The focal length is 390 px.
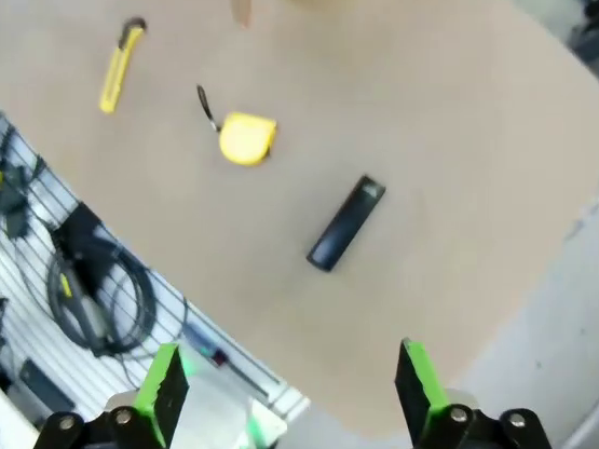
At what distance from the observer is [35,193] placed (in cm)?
64.8

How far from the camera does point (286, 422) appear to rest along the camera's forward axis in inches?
24.13

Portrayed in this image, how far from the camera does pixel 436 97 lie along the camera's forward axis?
0.441 metres

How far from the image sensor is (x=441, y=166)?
1.449 feet

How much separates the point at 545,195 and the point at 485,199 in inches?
3.54

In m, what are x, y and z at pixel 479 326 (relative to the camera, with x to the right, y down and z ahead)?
(0.225, 0.126, 0.441)

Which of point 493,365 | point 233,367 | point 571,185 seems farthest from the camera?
point 493,365

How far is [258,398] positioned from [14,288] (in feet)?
1.808

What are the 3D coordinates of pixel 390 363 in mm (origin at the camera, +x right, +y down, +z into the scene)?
(112, 170, 452)

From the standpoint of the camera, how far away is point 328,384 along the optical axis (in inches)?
18.08

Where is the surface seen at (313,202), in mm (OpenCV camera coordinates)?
(16, -26, 456)

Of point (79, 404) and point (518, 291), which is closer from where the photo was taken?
point (518, 291)

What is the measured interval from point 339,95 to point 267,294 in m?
0.254

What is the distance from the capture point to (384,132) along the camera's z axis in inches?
17.60

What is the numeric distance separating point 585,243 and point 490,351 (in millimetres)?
604

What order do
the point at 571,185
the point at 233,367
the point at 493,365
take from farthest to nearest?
the point at 493,365 > the point at 233,367 > the point at 571,185

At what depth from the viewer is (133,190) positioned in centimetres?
47.6

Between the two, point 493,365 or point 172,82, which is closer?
point 172,82

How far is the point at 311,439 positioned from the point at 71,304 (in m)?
1.171

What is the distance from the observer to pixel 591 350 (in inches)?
51.74

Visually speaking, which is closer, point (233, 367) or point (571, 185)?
point (571, 185)

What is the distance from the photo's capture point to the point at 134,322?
0.631 metres

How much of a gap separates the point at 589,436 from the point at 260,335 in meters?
1.920
